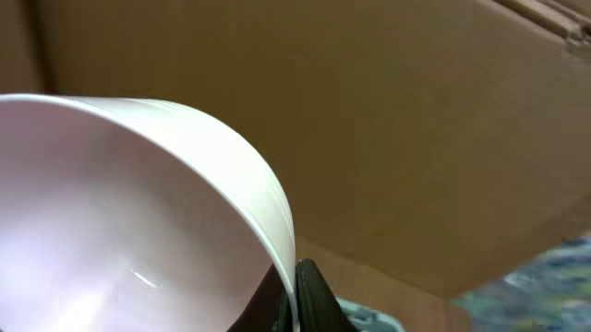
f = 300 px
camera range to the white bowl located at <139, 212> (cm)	13.3
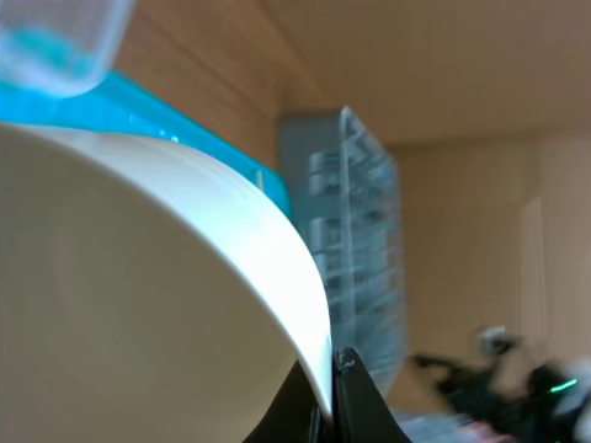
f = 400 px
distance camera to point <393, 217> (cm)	103.0
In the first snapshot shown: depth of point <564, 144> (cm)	32.7
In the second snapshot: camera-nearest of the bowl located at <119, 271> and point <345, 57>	bowl located at <119, 271>
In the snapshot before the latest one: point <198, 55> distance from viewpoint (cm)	35.5
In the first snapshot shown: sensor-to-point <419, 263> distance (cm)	50.4
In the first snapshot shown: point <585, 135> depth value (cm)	31.6
